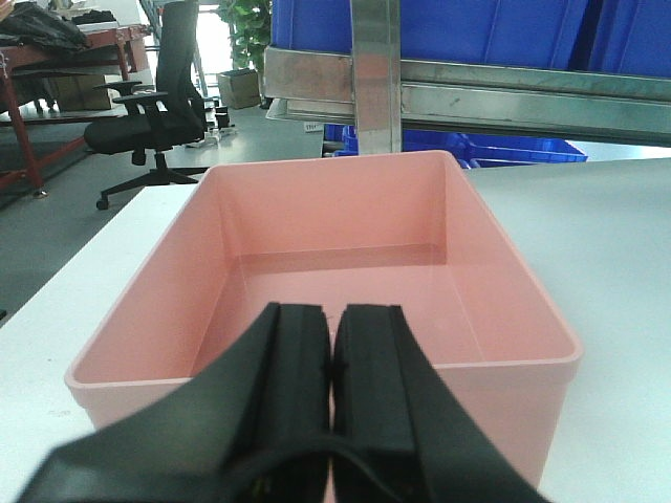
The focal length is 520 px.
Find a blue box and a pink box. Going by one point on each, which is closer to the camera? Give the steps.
Blue box: at (490, 31), depth ≈ 72.0 cm
Pink box: at (373, 230), depth ≈ 52.6 cm
Depths: 52.6 < 72.0
Answer: pink box
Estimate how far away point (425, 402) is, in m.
0.080
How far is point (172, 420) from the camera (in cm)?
7.1
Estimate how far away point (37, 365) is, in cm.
40.9
